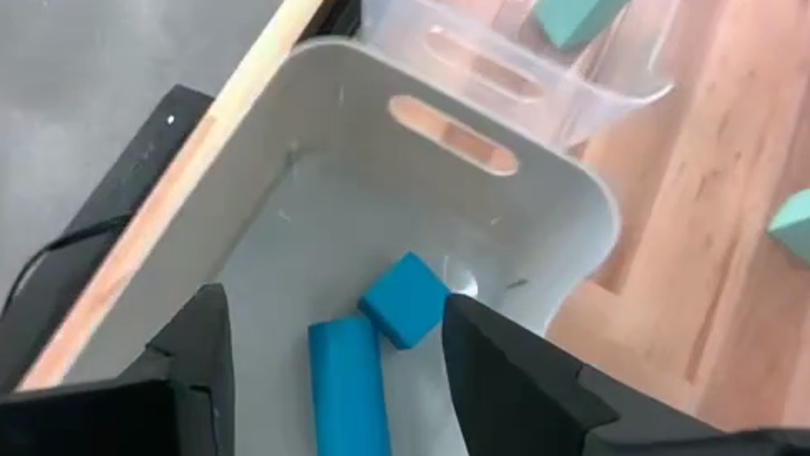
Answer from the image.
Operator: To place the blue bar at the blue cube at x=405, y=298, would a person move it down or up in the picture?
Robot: Up.
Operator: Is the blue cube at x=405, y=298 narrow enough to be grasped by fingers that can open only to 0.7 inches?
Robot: No.
